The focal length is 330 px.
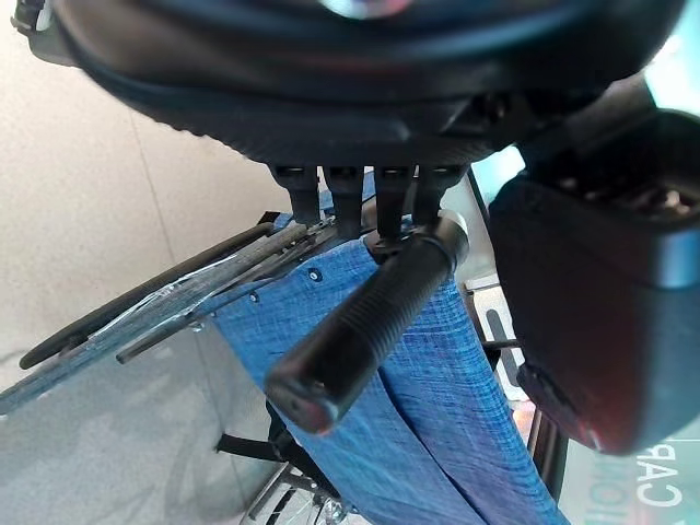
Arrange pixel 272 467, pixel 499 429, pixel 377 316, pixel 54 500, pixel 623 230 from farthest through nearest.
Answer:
pixel 272 467 → pixel 54 500 → pixel 499 429 → pixel 377 316 → pixel 623 230

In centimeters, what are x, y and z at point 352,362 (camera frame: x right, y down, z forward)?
(-0.5, 2.8, 10.4)

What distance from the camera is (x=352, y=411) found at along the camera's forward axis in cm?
33.6

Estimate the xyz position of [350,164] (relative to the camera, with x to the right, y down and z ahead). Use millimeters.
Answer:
(-4, -26, 77)

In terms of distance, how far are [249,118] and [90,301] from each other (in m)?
0.77

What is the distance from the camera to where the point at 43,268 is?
1.942ft

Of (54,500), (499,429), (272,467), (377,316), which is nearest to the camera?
(377,316)

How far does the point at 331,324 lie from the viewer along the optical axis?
4.36 inches

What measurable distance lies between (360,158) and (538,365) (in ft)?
0.22

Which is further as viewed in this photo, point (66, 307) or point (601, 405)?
point (66, 307)

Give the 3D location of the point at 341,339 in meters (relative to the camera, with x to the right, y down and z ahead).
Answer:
(-0.008, 0.021, 0.107)

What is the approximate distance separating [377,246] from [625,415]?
12.9cm

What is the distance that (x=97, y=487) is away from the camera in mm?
577

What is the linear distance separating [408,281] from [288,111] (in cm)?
8.6

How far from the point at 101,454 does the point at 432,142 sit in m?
0.81

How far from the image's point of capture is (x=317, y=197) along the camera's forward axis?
0.396ft

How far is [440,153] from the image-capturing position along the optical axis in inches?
2.73

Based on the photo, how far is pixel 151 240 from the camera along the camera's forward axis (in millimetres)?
733

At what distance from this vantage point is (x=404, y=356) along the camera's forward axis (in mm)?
265

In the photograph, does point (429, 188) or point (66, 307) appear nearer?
point (429, 188)

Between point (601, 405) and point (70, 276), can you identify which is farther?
point (70, 276)

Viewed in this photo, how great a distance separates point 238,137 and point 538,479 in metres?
0.30

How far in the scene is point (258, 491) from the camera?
2.556 feet
